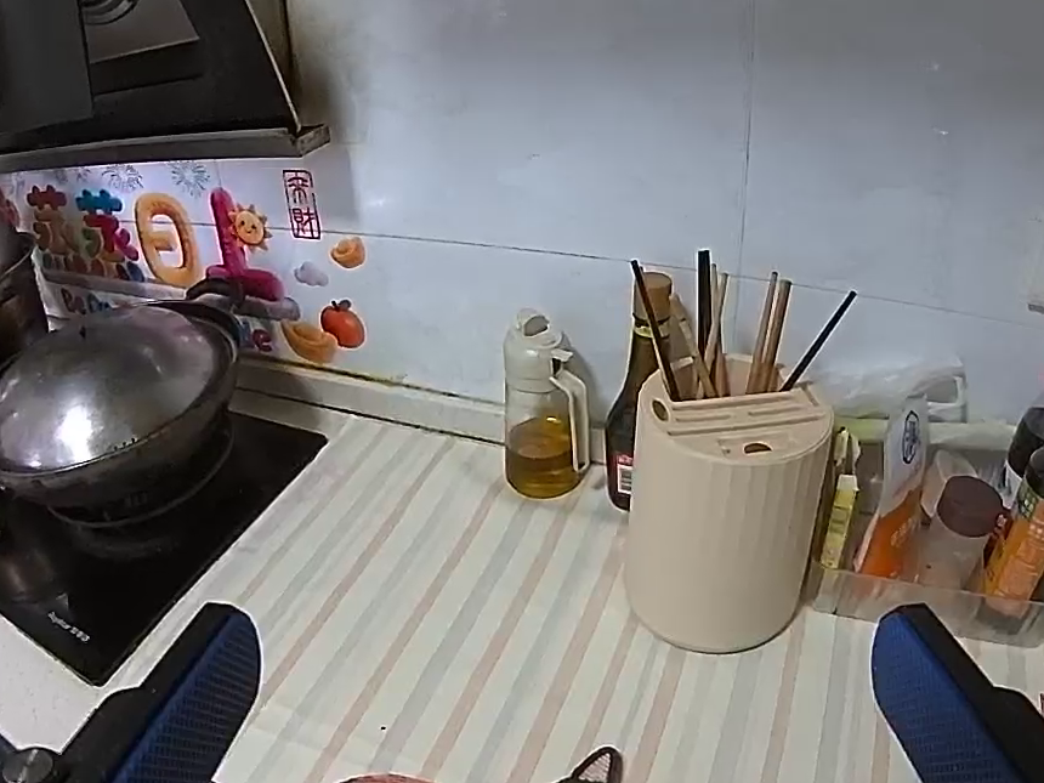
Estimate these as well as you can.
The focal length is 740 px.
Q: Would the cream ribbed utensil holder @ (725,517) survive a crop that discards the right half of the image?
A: no
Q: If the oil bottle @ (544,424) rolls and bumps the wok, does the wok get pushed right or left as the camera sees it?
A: left
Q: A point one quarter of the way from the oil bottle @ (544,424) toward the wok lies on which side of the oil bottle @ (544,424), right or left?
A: left
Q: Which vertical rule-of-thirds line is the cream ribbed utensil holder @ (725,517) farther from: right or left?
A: left
